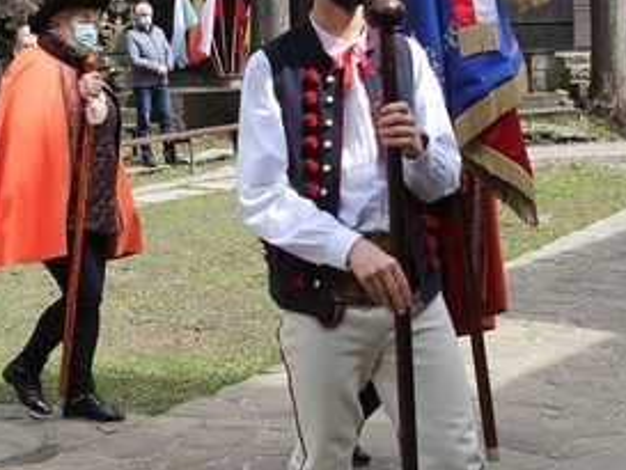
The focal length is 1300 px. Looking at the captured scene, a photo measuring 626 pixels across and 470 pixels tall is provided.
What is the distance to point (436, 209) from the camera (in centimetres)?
389

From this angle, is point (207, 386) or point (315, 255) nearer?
point (315, 255)

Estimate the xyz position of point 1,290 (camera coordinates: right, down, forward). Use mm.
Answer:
(-2242, 403, 9245)

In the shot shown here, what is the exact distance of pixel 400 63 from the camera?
3.49 meters

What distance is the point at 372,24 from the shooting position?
3.32 m

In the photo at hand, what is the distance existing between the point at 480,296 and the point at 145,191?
9360mm

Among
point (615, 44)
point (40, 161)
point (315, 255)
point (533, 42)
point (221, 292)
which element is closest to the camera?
point (315, 255)

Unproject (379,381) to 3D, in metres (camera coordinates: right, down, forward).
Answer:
(0.18, 0.40, 3.68)

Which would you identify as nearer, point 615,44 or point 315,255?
point 315,255

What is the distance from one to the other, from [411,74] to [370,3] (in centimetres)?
28

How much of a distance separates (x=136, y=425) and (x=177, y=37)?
48.4 ft

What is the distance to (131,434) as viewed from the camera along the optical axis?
5734mm

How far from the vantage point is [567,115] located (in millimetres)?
19638

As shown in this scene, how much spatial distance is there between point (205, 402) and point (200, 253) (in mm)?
4083

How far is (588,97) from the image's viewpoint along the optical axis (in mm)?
19642

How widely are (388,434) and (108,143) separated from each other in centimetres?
181

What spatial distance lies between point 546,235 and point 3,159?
5.93 m

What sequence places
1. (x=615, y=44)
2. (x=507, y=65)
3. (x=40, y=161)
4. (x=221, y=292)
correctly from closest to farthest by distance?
1. (x=507, y=65)
2. (x=40, y=161)
3. (x=221, y=292)
4. (x=615, y=44)

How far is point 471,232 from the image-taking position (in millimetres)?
4761

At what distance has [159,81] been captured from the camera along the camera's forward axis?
614 inches

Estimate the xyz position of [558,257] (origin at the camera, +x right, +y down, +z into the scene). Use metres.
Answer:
(1.75, 0.16, 9.75)

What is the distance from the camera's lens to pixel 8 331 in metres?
7.94

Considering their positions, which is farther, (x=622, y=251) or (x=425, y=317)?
(x=622, y=251)
